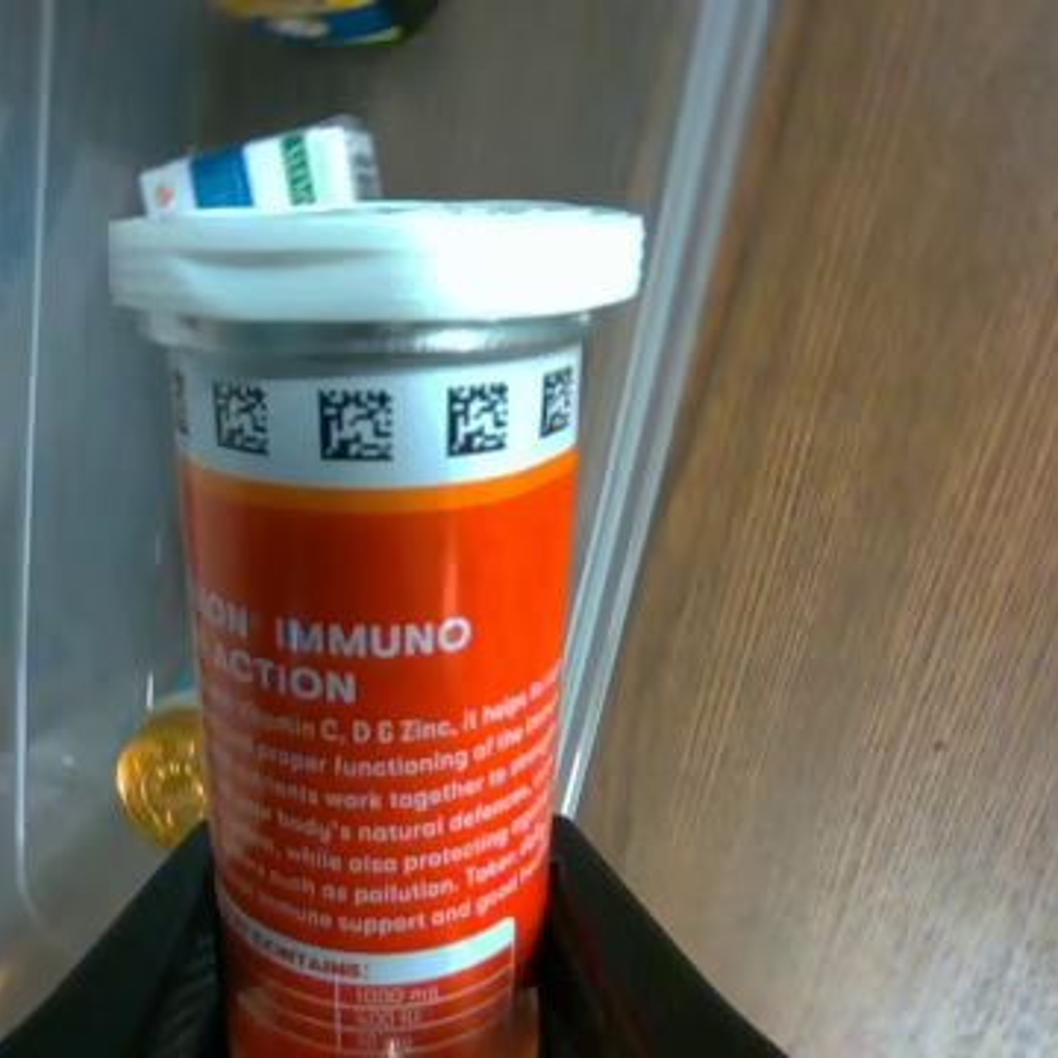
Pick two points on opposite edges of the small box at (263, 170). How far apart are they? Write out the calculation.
Real size: about 5.5 cm
Opposite edges: (143, 186), (374, 157)
Size in the image = sqrt((374 - 143)^2 + (186 - 157)^2) = 233 px
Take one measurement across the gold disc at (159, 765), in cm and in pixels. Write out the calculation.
Real size: about 3.7 cm
Opposite edges: (155, 702), (164, 843)
Size in the image = sqrt((164 - 155)^2 + (843 - 702)^2) = 141 px
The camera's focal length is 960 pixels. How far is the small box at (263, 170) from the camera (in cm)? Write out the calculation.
Depth = focal length * real size / size in the image = 960 * 5.5 / 233 = 22.7 cm
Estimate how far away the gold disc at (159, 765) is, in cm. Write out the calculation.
Depth = focal length * real size / size in the image = 960 * 3.7 / 141 = 25.2 cm
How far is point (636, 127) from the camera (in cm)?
22.8
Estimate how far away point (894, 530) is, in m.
0.240
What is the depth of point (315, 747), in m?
0.065
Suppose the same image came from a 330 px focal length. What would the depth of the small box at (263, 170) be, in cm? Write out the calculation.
Depth = focal length * real size / size in the image = 330 * 5.5 / 233 = 7.8 cm
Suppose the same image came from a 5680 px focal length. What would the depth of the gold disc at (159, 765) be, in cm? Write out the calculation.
Depth = focal length * real size / size in the image = 5680 * 3.7 / 141 = 149.0 cm
